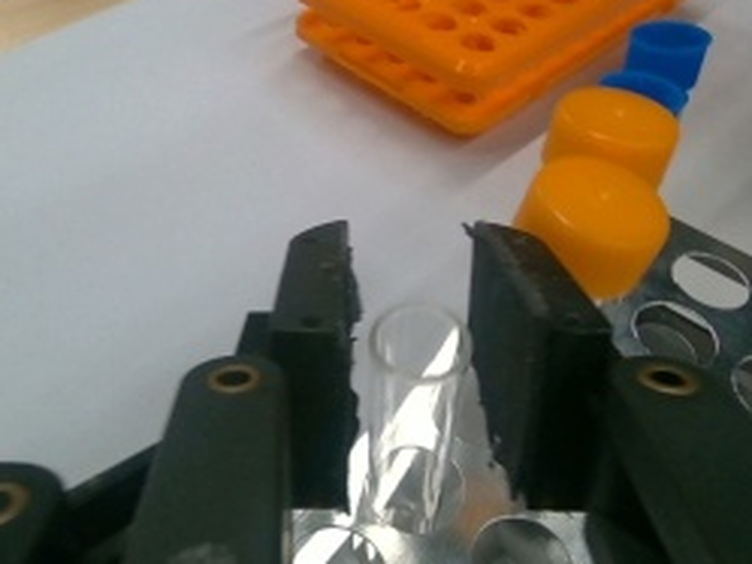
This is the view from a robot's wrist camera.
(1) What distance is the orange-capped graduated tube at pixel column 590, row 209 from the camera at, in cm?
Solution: Roughly 8 cm
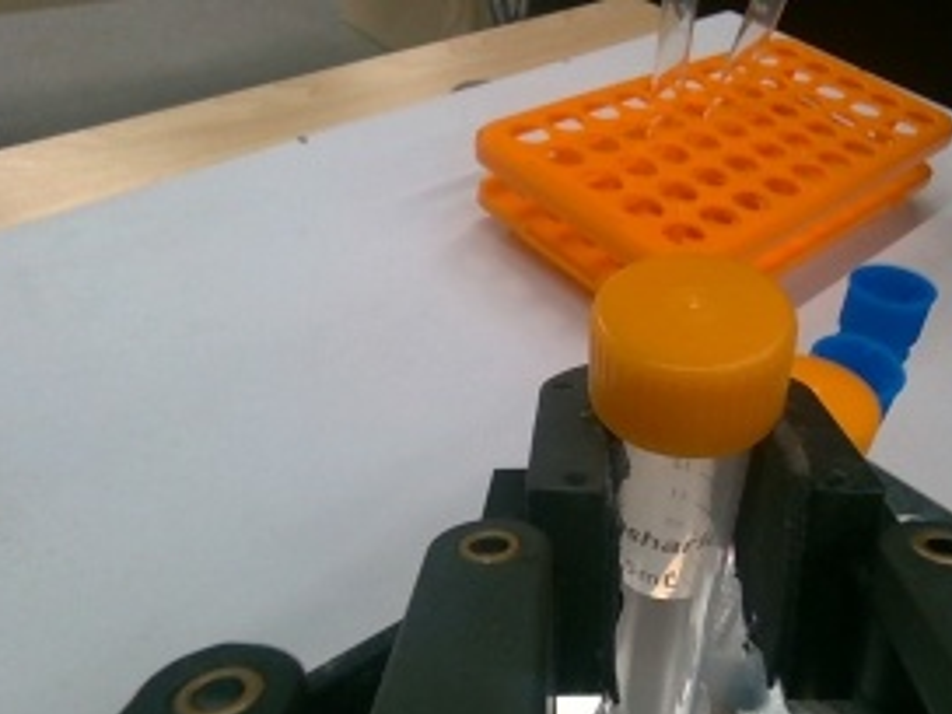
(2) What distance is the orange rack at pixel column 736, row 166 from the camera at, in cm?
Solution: Roughly 35 cm
